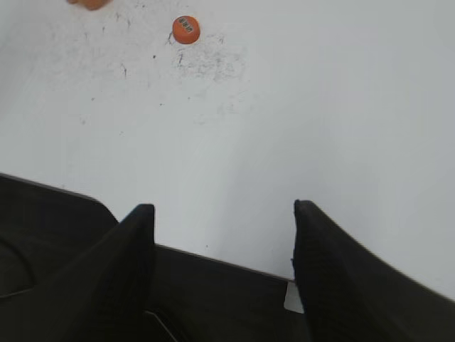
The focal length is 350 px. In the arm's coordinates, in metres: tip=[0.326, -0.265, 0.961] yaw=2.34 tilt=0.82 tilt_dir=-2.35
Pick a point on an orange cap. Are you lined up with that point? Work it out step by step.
Orange cap: at (185, 26)
Where the gripper would land, going straight down: (227, 295)
Error right in the image ≈ -0.042 m
Error up in the image ≈ 0.252 m
Image right, in the arm's axes = (cos(yaw), sin(yaw)) = (cos(2.34), sin(2.34)) = (-0.696, 0.718)
Image up, in the arm's axes = (-sin(yaw), cos(yaw)) = (-0.718, -0.696)
Move = error right × image right + error up × image up = -0.042 × (-0.696, 0.718) + 0.252 × (-0.718, -0.696) = (-0.152, -0.206) m
New position = tip + move = (0.326, -0.265) + (-0.152, -0.206) = (0.174, -0.471) m
Length of the move = √((-0.152)² + (-0.206)²) = 0.256 m
Lined up (within 0.02 m)? 0.256 ≥ 0.02, so no
